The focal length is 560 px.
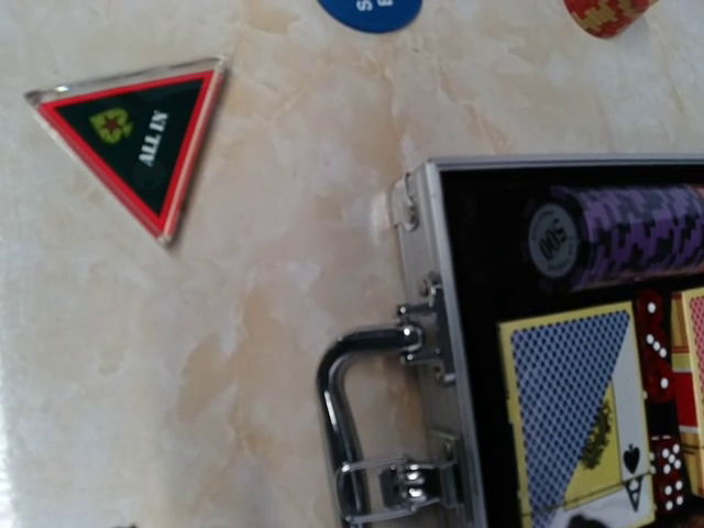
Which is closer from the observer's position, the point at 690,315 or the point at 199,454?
the point at 199,454

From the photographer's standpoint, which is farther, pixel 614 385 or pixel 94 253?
pixel 614 385

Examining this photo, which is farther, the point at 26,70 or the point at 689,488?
the point at 689,488

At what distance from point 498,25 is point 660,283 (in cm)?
13.3

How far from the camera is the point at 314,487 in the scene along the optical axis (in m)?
0.184

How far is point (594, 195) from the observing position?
18.9 centimetres

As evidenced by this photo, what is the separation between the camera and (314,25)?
0.680 ft

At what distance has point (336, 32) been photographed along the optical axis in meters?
0.210

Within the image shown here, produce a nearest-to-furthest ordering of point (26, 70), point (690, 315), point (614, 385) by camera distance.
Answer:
point (26, 70) < point (614, 385) < point (690, 315)

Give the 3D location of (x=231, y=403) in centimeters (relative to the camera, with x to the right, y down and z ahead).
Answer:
(-3.8, 4.5, 17.9)

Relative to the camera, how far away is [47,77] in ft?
0.571

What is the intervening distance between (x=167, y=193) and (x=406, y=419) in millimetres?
114

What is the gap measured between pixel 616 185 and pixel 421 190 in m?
0.080

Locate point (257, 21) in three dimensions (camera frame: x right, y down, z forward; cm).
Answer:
(-3.3, -9.2, 20.1)

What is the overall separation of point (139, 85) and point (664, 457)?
0.821ft

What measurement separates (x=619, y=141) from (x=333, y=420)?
18.6 centimetres

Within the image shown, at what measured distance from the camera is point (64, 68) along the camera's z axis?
0.578 feet

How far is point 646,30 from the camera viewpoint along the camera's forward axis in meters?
0.269

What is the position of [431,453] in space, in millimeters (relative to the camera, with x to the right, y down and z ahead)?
(30, 67, 192)

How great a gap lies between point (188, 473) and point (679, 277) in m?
0.209

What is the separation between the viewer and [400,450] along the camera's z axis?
0.639 ft

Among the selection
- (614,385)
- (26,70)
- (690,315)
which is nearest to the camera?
(26,70)

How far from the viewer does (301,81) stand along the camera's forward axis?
0.665 feet
